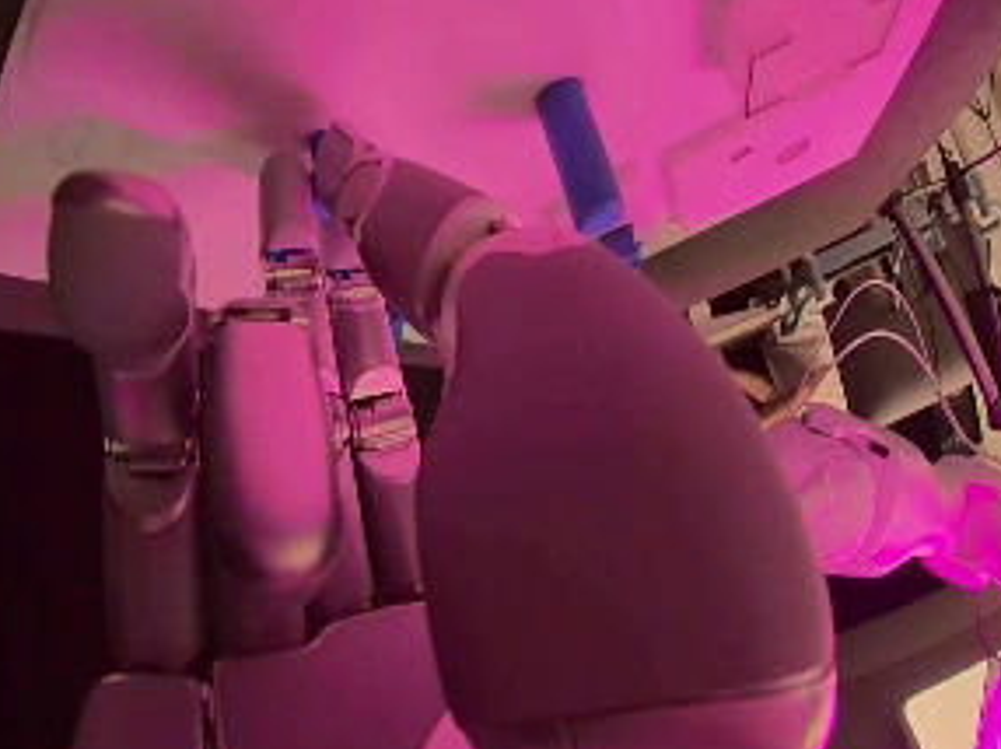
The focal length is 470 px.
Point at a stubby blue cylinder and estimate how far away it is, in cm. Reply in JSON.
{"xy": [579, 152], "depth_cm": 13.3}
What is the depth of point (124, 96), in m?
0.109
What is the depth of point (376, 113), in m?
0.151
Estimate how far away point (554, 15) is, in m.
0.131
